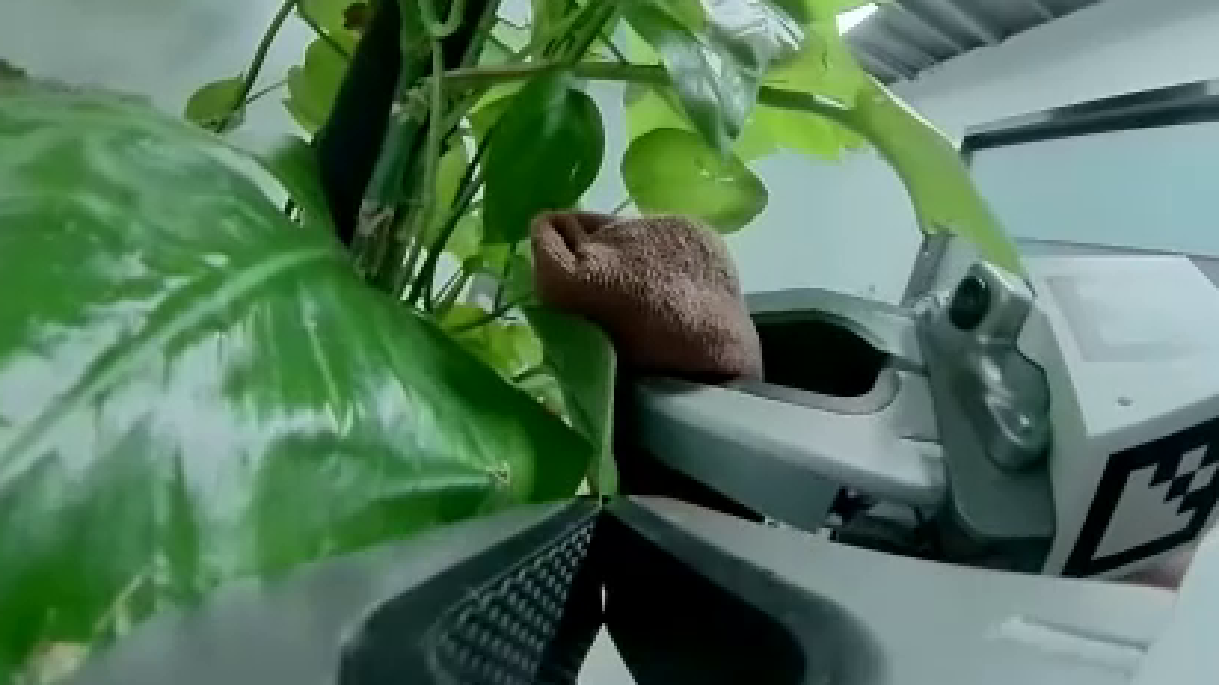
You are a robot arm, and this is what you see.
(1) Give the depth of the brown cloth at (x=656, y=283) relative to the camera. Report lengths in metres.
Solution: 0.113 m
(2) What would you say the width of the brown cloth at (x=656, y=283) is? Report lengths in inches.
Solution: 2.3 in
